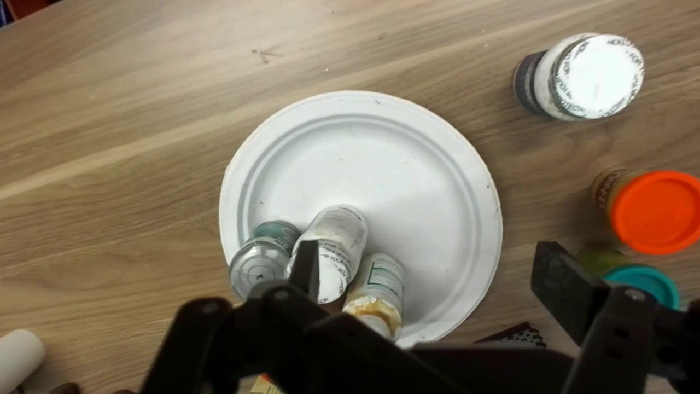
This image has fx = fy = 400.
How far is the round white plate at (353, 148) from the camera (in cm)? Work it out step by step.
Physical size ≈ 21.0 cm
Edges: (243, 144), (495, 268)
Size in the image = √((495 - 243)² + (268 - 144)²) = 281 px
Depth = focal length × physical size / size in the image = 400 × 21.0 / 281 = 29.9 cm
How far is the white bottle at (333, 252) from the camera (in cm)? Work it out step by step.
Physical size ≈ 4.3 cm
Edges: (303, 233), (358, 269)
Size in the image = √((358 - 303)² + (269 - 233)²) = 66 px
Depth = focal length × physical size / size in the image = 400 × 4.3 / 66 = 26.1 cm
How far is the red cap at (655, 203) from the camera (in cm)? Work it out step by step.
Physical size ≈ 5.1 cm
Edges: (655, 171), (655, 254)
Size in the image = 254 - 171 = 83 px
Depth = focal length × physical size / size in the image = 400 × 5.1 / 83 = 24.6 cm
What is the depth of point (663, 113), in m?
0.270
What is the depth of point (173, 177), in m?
0.342
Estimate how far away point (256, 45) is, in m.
0.301
